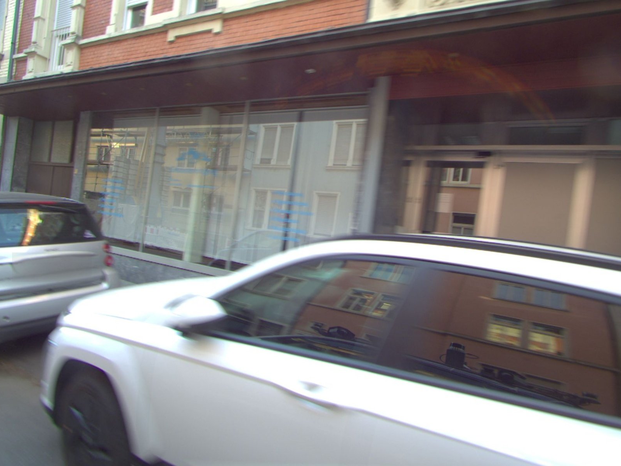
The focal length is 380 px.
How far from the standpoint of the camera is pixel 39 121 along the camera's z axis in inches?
405

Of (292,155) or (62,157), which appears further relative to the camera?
(62,157)

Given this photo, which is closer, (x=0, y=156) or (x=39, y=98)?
(x=39, y=98)

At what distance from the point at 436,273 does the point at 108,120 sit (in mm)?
9637

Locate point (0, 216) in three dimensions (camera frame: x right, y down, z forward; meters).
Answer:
(-2.90, -0.15, 3.64)

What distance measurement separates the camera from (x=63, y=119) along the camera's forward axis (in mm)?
9560

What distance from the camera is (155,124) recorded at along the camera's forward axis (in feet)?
24.5

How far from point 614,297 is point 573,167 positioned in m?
5.12

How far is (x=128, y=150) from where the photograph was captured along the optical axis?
8.68 meters

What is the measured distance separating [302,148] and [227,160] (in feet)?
5.30

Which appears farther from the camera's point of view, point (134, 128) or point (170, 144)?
point (134, 128)

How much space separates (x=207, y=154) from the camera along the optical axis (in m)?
7.08

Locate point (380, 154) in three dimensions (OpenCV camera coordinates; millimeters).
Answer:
(860, -931, 4735)

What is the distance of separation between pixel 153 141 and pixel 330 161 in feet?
11.9

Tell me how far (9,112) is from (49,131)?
2.87ft

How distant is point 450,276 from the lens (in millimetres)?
1338

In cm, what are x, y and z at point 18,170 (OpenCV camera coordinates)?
(-776, -160, 1035)

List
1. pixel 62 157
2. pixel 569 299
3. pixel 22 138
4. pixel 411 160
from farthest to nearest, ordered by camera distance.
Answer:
pixel 22 138
pixel 62 157
pixel 411 160
pixel 569 299

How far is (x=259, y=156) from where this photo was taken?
6858 mm

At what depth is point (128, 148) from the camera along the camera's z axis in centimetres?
865

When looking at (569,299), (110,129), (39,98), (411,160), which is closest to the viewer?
(569,299)

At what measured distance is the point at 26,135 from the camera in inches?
411

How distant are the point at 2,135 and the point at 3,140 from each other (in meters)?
0.13
